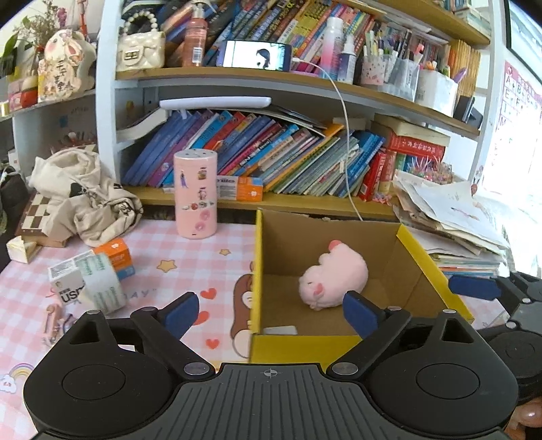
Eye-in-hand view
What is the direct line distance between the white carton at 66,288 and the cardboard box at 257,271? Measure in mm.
It comes to 303 mm.

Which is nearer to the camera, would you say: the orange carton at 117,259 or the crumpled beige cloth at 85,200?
The orange carton is nearer the lens.

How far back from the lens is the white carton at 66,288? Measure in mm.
The camera is 284 mm from the white carton at 66,288.

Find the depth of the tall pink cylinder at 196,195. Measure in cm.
About 45 cm from the camera.

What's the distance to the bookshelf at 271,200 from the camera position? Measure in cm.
Estimated at 60 cm.

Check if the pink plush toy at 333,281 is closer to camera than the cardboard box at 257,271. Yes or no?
No

